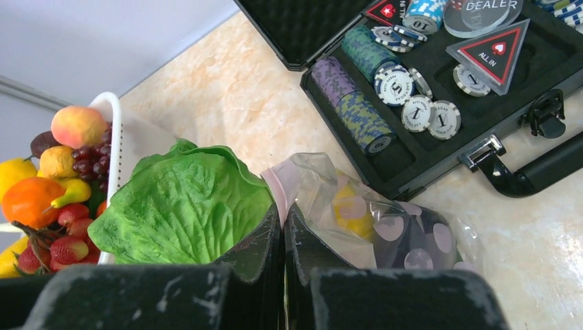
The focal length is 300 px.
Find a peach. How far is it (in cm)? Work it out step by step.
Pixel: (80, 124)
Edges: (71, 147), (85, 107)
Size in pixels = sqrt((85 - 71)^2 + (147 - 107)^2) = 42 px
Real size ≈ 7.3 cm
Depth = focal length * real size / size in pixels = 300 * 7.3 / 42 = 52.1 cm
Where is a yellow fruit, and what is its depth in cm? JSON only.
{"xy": [57, 161], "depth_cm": 48.9}
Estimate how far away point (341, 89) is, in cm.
34.3
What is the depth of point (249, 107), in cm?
51.9
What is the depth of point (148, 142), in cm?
51.4
